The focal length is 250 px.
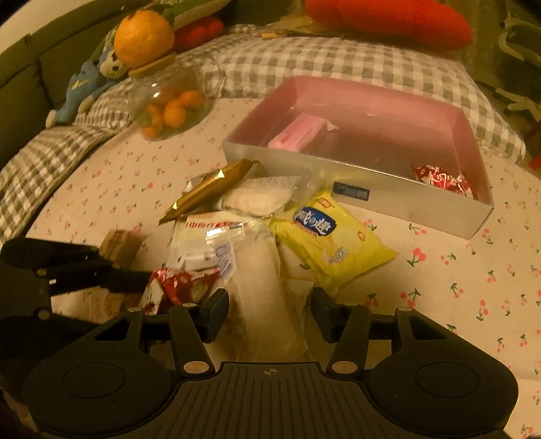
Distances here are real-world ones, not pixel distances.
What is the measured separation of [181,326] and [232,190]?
0.154 metres

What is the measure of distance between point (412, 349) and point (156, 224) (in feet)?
0.822

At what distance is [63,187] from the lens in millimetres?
312

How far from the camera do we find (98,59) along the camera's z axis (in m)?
0.472

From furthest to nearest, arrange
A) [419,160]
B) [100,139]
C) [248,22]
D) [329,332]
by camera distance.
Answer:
[248,22] → [100,139] → [419,160] → [329,332]

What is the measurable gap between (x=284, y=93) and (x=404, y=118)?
0.175m

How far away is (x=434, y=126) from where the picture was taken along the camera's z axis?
278mm

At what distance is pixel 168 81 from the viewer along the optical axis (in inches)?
12.33

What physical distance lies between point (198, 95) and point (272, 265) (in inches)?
13.16

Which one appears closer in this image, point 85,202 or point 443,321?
point 443,321

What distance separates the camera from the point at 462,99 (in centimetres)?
24.4

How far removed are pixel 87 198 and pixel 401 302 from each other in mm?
411

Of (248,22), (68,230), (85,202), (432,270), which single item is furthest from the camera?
(248,22)

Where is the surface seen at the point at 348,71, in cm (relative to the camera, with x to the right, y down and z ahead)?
(11.3, -23.8, 30.4)

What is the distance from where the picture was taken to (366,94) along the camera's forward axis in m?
0.298

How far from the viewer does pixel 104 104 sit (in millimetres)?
423

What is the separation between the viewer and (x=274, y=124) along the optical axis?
30.7cm

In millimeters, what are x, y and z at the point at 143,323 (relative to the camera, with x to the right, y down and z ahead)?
(-45, 32, 76)

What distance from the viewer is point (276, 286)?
5.43 inches

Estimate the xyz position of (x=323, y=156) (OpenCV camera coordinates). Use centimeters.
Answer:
(5.6, -8.3, 26.3)

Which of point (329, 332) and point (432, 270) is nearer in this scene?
point (329, 332)

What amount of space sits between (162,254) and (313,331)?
0.152m

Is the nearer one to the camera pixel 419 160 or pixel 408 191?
pixel 408 191
